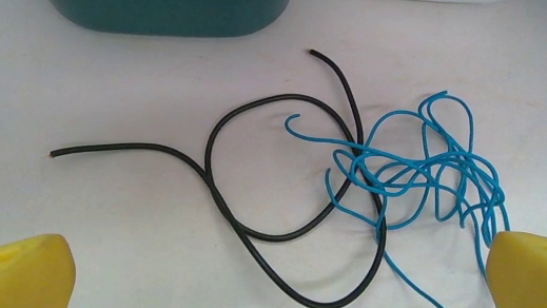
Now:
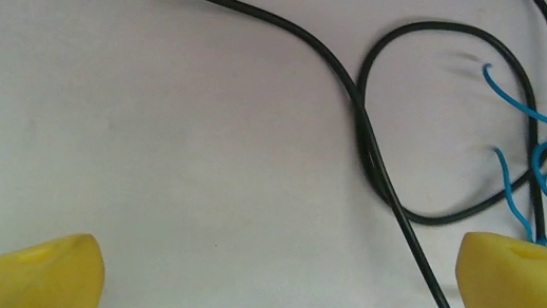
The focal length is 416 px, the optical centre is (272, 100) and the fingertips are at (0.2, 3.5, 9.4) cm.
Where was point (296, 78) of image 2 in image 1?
[161, 177]
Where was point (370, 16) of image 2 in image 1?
[203, 117]
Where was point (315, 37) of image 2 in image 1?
[167, 146]
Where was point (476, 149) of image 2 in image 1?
[313, 174]
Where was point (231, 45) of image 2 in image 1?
[112, 172]
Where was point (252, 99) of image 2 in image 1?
[135, 201]
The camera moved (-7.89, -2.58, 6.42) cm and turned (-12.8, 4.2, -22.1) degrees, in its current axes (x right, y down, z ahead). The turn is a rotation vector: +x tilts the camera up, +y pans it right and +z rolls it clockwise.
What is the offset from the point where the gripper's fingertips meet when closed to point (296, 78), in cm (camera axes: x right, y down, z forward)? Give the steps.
Match in image 1: (161, 177)
Lens distortion: small
With the camera's turn undone = (161, 177) rotated by (12.8, -4.2, 22.1) degrees = (125, 32)
Disparity in x = 125 - 296 = -171 px
Pixels from centre = 125 - 272 = -147 px
Depth = (focal length * move right - pixels from centre * move ahead) / disparity = (416 * (-7.89) - (-147) * 6.42) / (-171) = (-3282.24 - (-943.74)) / (-171) = -2338.5 / (-171) = 13.7 cm
Right of the camera = (x - centre x) * depth / focal length = (296 - 272) * 13.7 / 416 = 0.8 cm
Down from the camera = (y - centre y) * depth / focal length = (78 - 100) * 13.7 / 416 = -0.7 cm
From the fingertips = (right, down, depth) - fingertips = (0.8, -0.7, 13.7) - (0.2, 3.5, 9.4) = (0.6, -4.2, 4.3) cm
Between the fingers? no
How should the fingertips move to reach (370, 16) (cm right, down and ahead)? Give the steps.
Match in image 1: (203, 117)
Lens distortion: small
With the camera's turn undone = (203, 117) rotated by (12.8, -4.2, 22.1) degrees = (187, -10)
Disparity in x = 187 - 370 = -183 px
Pixels from centre = 187 - 272 = -85 px
Depth = (focal length * move right - pixels from centre * move ahead) / disparity = (416 * (-7.89) - (-85) * 6.42) / (-183) = (-3282.24 - (-545.7)) / (-183) = -2736.54 / (-183) = 15.0 cm
Right of the camera = (x - centre x) * depth / focal length = (370 - 272) * 15.0 / 416 = 3.5 cm
Down from the camera = (y - centre y) * depth / focal length = (16 - 100) * 15.0 / 416 = -3.0 cm
From the fingertips = (right, down, depth) - fingertips = (3.5, -3.0, 15.0) - (0.2, 3.5, 9.4) = (3.3, -6.5, 5.6) cm
Between the fingers? no
